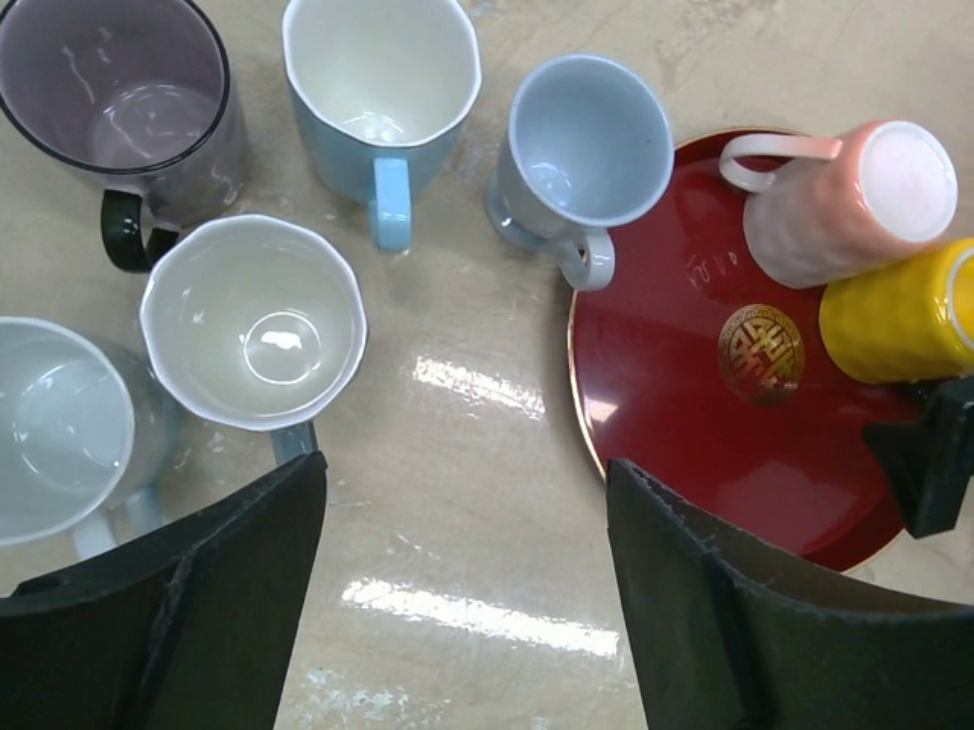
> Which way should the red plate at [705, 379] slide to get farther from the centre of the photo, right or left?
Right
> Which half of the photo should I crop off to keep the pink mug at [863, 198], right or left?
Left
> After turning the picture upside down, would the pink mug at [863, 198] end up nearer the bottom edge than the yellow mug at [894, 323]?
Yes
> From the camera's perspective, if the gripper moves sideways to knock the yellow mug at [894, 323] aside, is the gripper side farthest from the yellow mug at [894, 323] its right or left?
Left
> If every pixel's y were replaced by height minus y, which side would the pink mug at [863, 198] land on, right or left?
Right
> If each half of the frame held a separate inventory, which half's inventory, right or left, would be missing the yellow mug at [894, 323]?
Left
